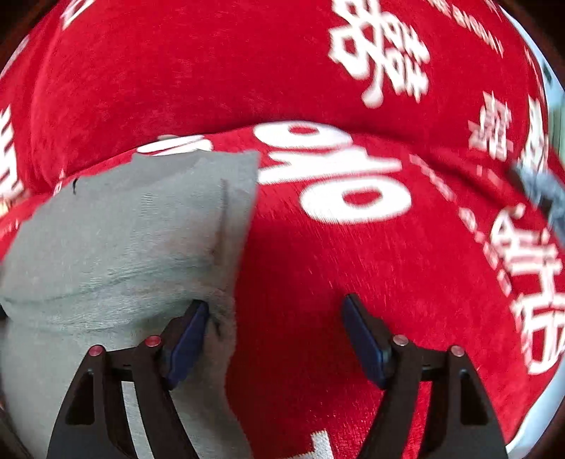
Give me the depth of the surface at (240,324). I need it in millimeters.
The depth is 118 mm.

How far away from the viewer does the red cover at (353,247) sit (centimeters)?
I'd say 15.1 cm.

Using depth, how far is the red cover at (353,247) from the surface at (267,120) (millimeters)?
I'd say 212 mm.

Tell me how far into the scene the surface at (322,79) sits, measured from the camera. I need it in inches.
The surface at (322,79) sits about 8.4 in away.

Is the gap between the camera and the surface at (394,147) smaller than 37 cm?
yes

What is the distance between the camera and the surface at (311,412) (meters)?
Roughly 0.087 m.

